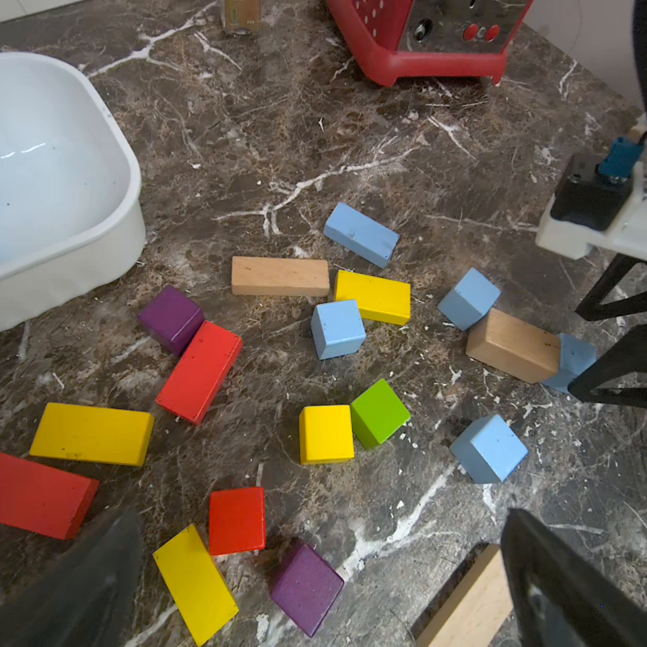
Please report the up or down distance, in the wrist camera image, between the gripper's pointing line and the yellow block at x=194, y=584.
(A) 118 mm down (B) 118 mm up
(A) 118 mm down
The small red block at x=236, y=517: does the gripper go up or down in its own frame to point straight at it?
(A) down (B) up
(A) down
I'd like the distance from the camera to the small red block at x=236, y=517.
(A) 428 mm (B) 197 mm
(B) 197 mm
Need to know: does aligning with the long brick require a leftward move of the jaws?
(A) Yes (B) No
(B) No
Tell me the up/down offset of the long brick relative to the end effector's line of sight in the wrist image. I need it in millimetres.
11 mm up
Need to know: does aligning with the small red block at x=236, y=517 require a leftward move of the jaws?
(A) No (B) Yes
(B) Yes
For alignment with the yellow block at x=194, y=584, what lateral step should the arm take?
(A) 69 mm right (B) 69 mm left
(B) 69 mm left
